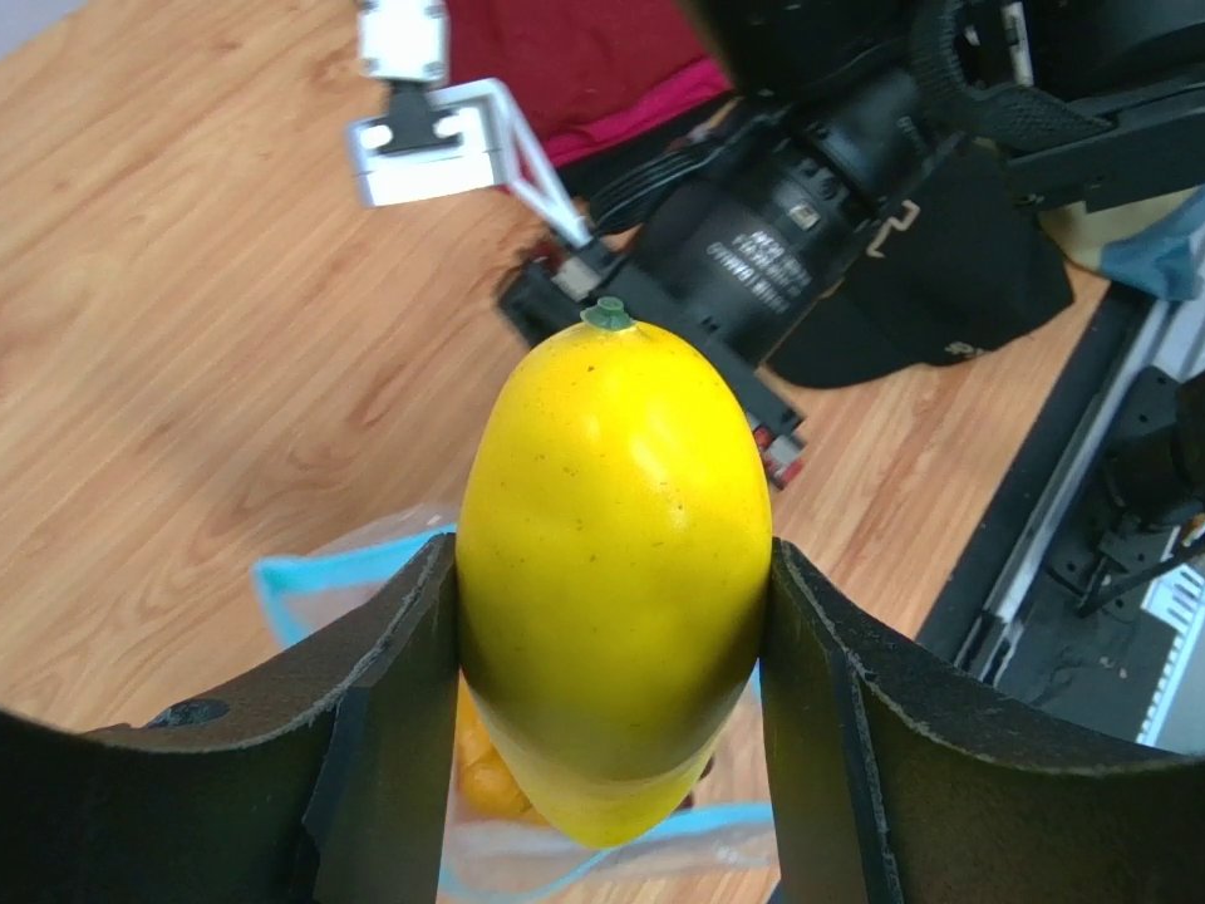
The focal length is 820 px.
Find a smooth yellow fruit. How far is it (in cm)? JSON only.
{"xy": [613, 541], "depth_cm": 11.5}
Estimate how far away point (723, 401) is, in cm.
12.4
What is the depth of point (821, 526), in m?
0.534
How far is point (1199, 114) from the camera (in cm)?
18.2
